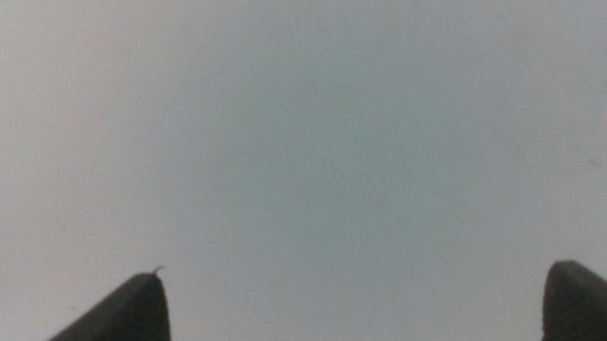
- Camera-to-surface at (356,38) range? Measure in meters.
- The depth is 0.396 metres.
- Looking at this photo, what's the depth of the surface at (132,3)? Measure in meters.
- Somewhere near 0.416 metres.
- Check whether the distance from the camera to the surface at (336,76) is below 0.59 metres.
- Yes
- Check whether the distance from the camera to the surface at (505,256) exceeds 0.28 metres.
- Yes
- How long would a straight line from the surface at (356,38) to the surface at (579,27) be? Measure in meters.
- Close to 0.142 metres.
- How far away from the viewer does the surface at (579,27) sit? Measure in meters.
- It's 0.380 metres away.
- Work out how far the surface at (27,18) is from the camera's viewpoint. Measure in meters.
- It's 0.421 metres away.
